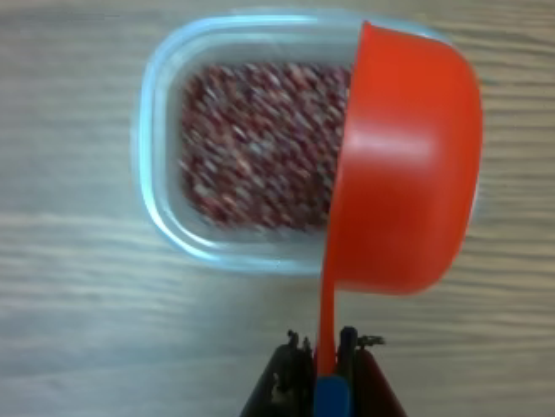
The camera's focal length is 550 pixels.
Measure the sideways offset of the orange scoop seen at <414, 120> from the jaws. 1.4 cm to the right
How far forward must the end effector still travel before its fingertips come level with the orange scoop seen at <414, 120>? approx. 2.8 cm
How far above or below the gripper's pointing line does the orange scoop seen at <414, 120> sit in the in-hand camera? 3.7 cm up
